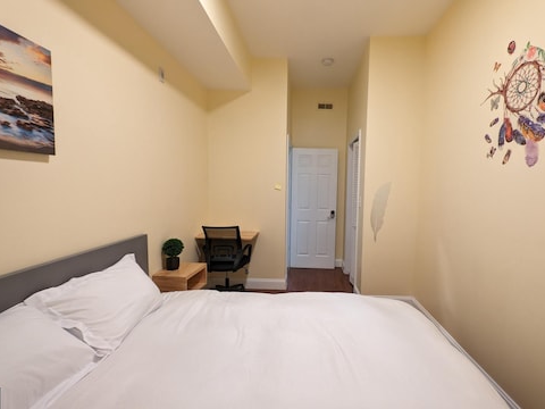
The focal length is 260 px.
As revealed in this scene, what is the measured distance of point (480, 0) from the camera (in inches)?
73.7

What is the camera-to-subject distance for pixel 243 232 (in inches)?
143

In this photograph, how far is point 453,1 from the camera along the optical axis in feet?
7.42

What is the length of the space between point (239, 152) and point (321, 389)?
3.03 m

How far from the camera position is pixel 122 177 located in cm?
199

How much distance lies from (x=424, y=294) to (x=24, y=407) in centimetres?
305

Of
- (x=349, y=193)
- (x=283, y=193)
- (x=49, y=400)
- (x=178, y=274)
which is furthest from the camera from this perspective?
(x=349, y=193)

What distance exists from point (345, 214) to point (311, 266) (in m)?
1.12

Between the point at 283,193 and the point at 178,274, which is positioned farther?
the point at 283,193

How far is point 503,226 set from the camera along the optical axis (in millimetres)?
1609

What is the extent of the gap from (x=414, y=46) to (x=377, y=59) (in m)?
0.44

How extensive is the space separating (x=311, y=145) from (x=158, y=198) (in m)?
2.95

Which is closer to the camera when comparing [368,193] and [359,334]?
[359,334]

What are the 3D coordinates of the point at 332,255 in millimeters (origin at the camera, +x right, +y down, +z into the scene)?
(1084, 899, 4630)

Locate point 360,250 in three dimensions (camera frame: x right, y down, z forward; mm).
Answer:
(1102, 568, 3179)

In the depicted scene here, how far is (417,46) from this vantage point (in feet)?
9.32

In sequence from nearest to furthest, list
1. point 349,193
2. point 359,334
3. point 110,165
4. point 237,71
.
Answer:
point 359,334
point 110,165
point 237,71
point 349,193

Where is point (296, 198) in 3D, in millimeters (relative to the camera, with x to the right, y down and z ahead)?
(457, -111, 4650)

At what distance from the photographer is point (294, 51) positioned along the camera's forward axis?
10.9ft

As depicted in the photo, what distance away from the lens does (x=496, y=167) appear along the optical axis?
5.54 feet

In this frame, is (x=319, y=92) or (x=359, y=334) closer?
(x=359, y=334)

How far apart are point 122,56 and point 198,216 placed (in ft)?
6.05

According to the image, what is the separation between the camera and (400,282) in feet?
9.88
